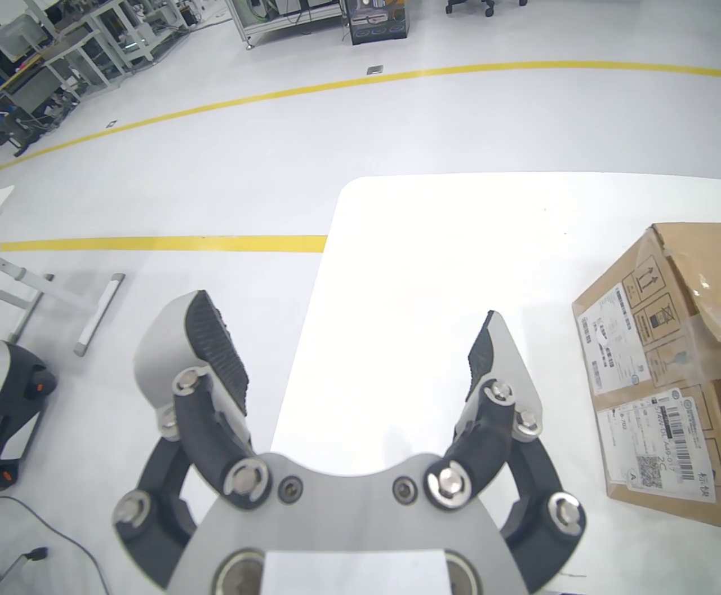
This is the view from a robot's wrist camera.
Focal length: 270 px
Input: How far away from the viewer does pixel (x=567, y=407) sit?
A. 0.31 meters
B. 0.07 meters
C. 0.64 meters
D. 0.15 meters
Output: A
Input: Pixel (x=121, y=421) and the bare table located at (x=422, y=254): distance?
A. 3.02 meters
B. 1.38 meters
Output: B
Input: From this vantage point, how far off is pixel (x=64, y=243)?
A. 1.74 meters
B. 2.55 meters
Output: A
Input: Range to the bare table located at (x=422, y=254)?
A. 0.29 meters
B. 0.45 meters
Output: B
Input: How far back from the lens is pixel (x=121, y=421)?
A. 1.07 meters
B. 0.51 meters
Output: A
